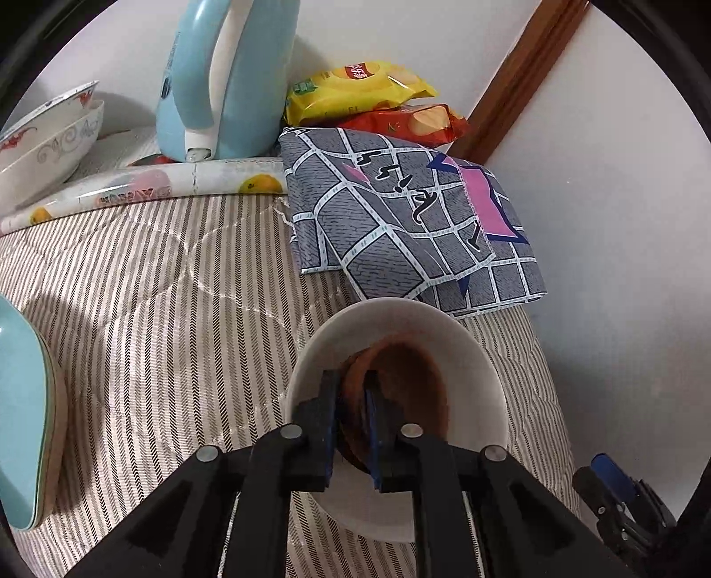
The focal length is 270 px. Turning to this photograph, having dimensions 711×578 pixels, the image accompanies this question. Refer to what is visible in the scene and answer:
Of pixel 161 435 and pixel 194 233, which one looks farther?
pixel 194 233

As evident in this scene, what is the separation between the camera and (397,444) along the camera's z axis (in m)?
0.074

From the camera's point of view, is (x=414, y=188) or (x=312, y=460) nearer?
(x=312, y=460)

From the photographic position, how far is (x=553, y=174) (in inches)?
12.06

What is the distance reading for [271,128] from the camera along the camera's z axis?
0.752 feet

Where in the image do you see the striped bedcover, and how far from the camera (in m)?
(155,311), 0.148 m

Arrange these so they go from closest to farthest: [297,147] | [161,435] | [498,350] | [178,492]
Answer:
[178,492] → [161,435] → [297,147] → [498,350]

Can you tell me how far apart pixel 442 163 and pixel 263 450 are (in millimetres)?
267

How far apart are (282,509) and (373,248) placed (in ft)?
0.454

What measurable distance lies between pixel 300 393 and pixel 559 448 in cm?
29.4

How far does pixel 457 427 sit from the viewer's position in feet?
0.471

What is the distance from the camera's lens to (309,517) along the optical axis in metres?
0.121

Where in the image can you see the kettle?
(231, 80)

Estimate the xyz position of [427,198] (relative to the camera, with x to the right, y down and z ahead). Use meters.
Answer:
(0.070, -0.101, 0.229)

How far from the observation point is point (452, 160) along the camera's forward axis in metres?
0.234

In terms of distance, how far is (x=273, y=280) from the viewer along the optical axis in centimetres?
19.1

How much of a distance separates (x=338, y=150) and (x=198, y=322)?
0.556ft

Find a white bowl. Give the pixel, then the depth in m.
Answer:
[466, 351], 0.148 m

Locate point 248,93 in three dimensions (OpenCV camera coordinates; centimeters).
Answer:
(-9.1, -19.1, 17.3)

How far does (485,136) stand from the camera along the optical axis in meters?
0.392
